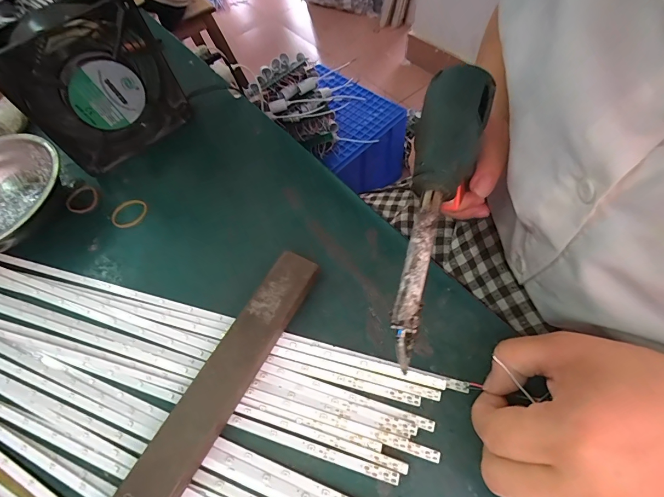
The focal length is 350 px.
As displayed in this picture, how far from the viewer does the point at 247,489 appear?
0.20 meters

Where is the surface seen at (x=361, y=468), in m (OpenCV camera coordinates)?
(0.017, 0.126, 0.198)

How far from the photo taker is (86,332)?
260mm

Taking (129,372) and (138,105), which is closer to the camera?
(129,372)

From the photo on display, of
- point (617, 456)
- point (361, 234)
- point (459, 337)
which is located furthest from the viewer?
point (361, 234)

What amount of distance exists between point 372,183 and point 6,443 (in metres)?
1.07

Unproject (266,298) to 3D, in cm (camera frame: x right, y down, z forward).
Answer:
(-4.6, 3.5, 24.5)

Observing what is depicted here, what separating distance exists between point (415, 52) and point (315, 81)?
85.7 cm

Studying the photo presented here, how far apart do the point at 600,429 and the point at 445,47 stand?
1.59 meters

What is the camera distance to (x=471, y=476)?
0.20m

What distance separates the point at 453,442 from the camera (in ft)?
0.68

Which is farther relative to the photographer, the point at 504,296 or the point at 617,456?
the point at 504,296

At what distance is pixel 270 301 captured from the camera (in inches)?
9.56

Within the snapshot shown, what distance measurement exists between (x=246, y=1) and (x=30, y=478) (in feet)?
8.38

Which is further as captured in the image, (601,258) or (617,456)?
(601,258)

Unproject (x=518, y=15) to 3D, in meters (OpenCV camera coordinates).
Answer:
(0.145, -0.182, 0.271)

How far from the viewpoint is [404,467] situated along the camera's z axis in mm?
197

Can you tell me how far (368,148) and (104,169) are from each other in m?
0.76

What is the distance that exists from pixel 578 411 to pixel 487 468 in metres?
0.06

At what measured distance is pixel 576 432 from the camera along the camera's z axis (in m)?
0.15

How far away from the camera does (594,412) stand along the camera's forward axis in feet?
0.49

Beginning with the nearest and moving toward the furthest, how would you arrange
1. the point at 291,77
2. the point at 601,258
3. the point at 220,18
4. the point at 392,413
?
the point at 601,258
the point at 392,413
the point at 291,77
the point at 220,18

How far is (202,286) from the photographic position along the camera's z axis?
27.6 centimetres
